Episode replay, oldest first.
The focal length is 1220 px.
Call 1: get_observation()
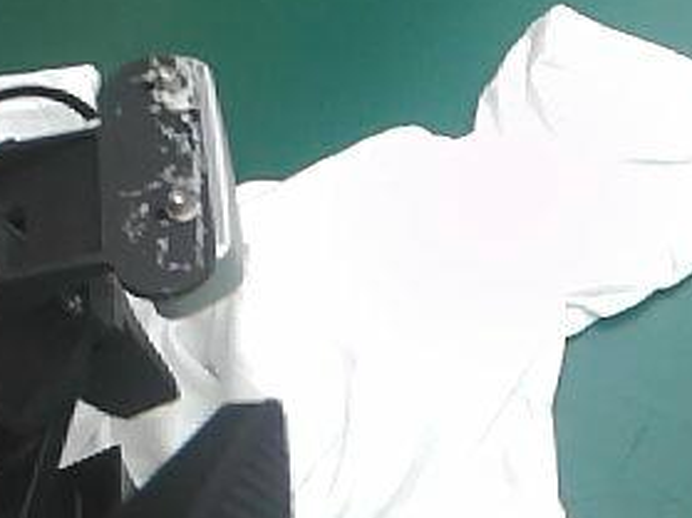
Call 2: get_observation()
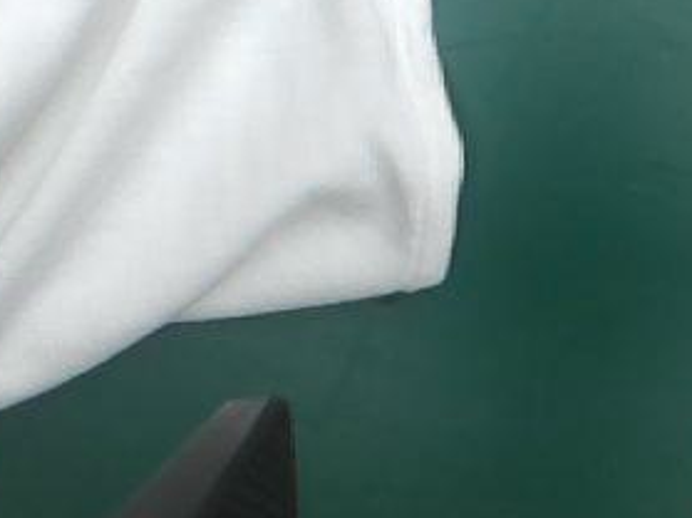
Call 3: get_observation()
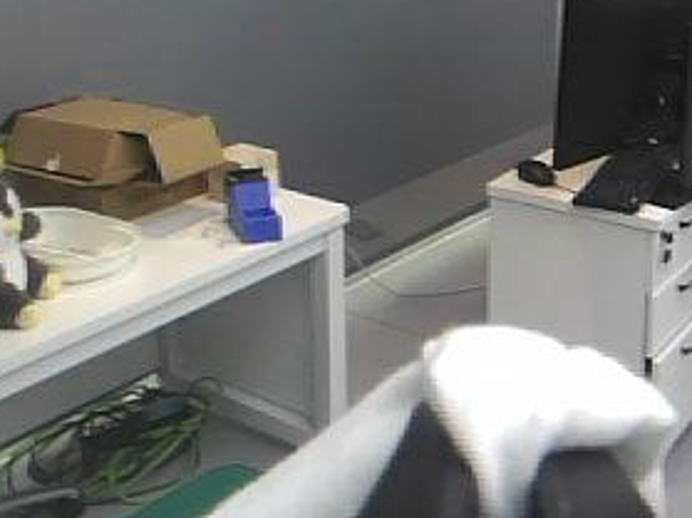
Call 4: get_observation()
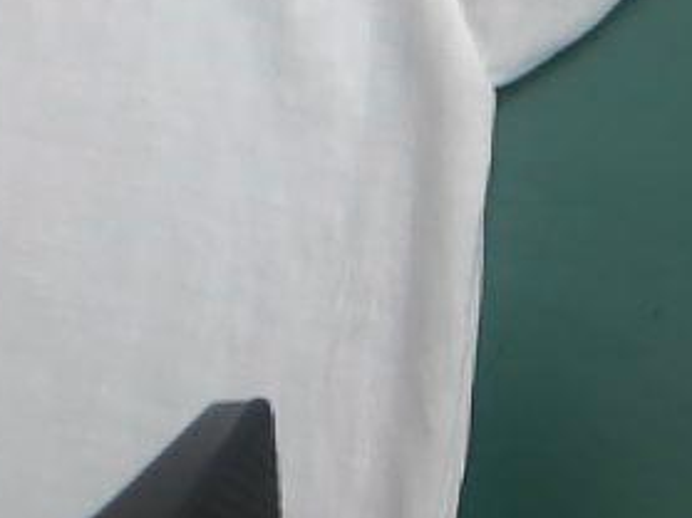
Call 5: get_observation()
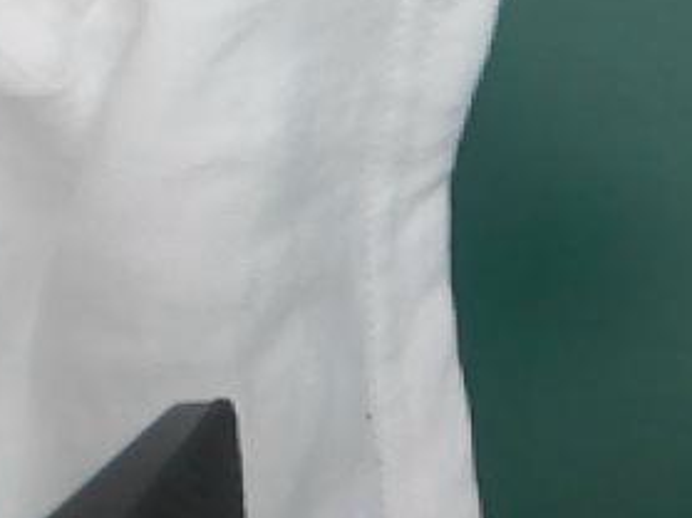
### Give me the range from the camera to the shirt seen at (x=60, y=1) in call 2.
Around 8.6 in.

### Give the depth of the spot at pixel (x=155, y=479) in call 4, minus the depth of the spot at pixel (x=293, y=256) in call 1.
-15.8 in.

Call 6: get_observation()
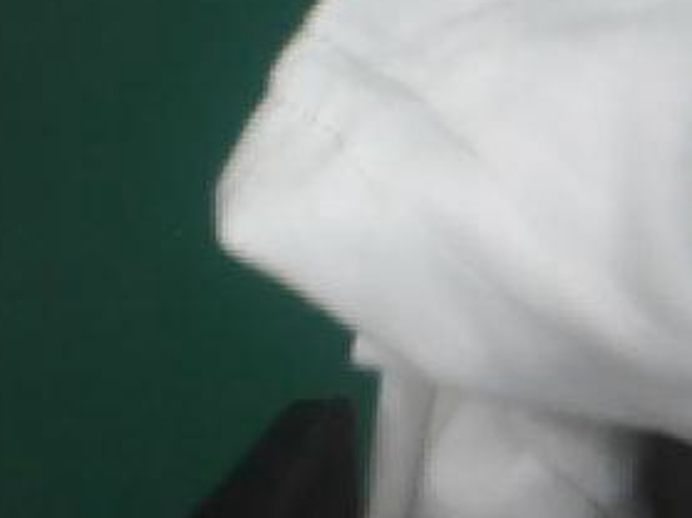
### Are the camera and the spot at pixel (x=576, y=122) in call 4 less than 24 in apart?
Yes.

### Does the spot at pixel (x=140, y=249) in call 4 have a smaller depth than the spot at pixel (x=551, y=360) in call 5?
No.

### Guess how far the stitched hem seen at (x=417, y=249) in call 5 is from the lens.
Around 8.3 in.

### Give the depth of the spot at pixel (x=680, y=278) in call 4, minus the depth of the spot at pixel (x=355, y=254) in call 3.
-135.9 in.

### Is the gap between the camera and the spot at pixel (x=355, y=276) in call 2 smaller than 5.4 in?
No.

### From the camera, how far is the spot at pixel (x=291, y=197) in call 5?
Around 7.9 in.

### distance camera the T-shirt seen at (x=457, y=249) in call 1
Around 19.4 in.

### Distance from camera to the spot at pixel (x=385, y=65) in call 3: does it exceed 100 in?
Yes.

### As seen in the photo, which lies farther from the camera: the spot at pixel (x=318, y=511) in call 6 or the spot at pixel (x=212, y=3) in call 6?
The spot at pixel (x=212, y=3) in call 6.

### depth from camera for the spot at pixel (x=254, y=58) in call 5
Around 7.6 in.

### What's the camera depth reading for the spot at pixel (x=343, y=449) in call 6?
Around 4.5 in.

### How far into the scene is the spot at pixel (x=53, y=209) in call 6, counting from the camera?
Around 17.0 in.

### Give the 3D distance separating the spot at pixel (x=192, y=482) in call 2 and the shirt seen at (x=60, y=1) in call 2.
Around 5.4 in.

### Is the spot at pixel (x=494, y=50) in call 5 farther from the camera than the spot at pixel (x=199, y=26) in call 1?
No.

